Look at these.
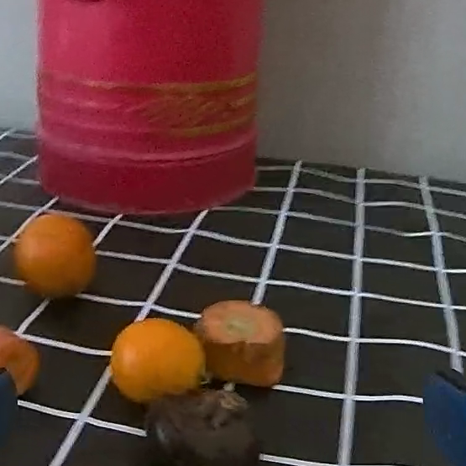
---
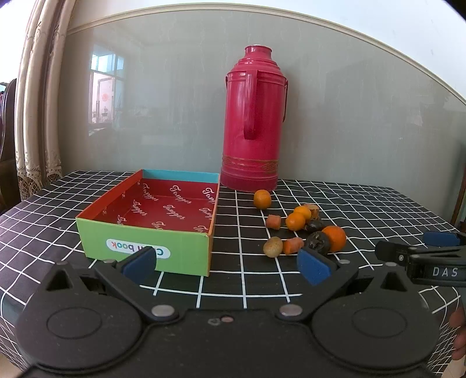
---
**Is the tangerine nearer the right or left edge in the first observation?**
left

